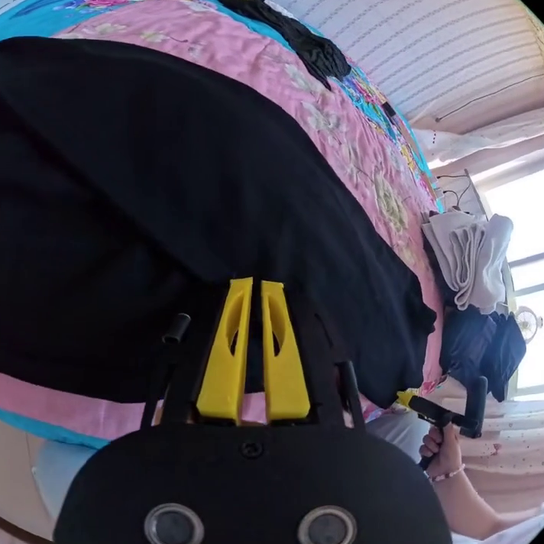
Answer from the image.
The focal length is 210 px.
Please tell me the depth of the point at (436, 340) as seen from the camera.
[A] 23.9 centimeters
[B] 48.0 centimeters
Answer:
[B] 48.0 centimeters
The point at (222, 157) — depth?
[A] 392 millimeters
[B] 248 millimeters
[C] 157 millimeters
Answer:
[C] 157 millimeters
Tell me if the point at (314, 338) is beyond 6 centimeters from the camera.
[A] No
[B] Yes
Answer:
[B] Yes
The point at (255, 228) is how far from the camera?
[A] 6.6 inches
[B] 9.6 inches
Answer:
[A] 6.6 inches
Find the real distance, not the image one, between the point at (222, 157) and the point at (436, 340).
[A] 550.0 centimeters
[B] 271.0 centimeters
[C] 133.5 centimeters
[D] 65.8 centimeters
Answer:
[D] 65.8 centimeters
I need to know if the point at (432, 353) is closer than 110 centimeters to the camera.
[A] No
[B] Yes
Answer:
[B] Yes
